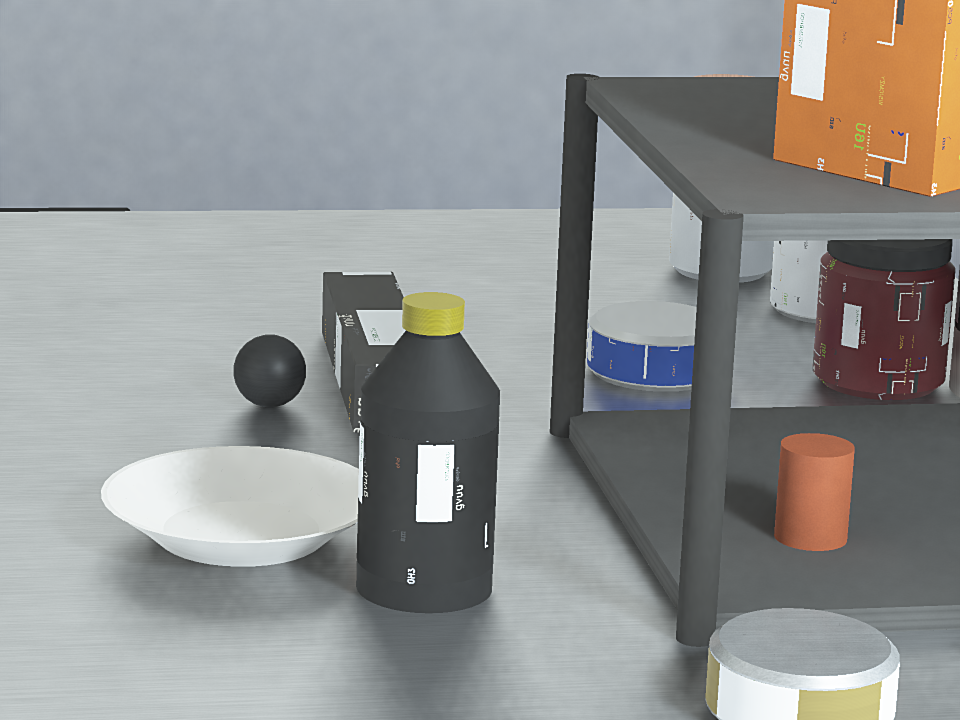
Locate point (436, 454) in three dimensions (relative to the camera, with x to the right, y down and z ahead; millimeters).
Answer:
(-21, 45, 1332)

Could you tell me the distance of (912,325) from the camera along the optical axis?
168.5 cm

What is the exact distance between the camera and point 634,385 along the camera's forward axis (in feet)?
5.580

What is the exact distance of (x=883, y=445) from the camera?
1.582m

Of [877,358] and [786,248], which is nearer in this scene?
[877,358]

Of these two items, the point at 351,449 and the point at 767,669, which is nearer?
the point at 767,669

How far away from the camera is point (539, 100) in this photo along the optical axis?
15.396ft

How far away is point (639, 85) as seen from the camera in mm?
1543

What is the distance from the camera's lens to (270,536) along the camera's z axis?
4.710 feet

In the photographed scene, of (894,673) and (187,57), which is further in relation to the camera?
(187,57)

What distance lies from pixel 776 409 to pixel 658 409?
0.075m

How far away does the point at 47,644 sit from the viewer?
130.4 cm

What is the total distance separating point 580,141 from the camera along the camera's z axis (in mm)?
1561

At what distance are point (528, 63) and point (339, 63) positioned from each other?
31.6 centimetres

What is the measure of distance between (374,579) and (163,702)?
15.3 centimetres

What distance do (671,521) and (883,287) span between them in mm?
294

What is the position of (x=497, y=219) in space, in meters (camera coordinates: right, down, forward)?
(0.013, -0.105, 2.086)
